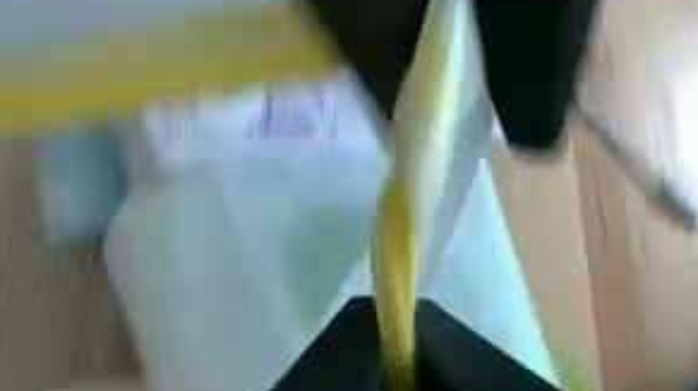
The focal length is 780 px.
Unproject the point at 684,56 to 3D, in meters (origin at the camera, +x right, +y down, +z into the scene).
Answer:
(0.174, -0.072, 0.406)

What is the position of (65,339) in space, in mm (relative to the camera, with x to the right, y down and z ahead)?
(-90, 46, 244)

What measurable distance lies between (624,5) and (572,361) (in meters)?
0.200

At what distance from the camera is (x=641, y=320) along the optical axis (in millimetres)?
325

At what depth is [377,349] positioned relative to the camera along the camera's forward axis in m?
0.088

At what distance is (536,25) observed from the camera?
14.1 centimetres

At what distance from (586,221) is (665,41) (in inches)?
5.06

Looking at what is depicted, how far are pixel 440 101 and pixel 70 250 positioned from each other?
6.78 inches

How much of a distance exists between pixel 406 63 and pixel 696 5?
0.359 meters

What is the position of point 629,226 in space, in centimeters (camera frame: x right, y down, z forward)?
(12.4, 1.4, 34.5)

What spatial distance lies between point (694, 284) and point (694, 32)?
149mm

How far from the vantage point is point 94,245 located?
25.9 cm

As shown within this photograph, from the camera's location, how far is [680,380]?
0.319 metres

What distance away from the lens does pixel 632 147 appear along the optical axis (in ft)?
1.197

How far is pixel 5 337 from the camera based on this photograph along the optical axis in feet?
0.781

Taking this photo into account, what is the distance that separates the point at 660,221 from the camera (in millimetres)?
353

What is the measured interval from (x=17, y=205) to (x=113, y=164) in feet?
0.112

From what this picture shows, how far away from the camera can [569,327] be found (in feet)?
1.024
